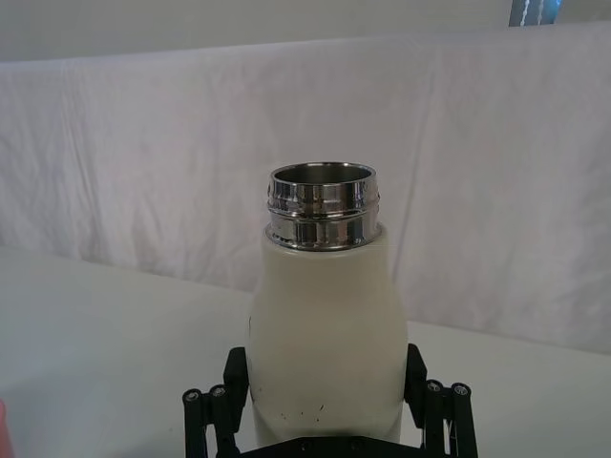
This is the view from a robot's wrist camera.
Operator: distance the thermos at column 323, row 354 and pixel column 364, row 90
Round it.
Robot: 0.36 m
Operator: How far from the camera would you say pixel column 364, row 90 is? Round it.
Robot: 0.43 m
Operator: camera to the thermos at column 323, row 354 distance pls
Round it.
Robot: 0.13 m
Operator: Is pixel column 200, row 408 nearer the camera than pixel column 252, row 32, or is it the reverse?
Robot: Pixel column 200, row 408
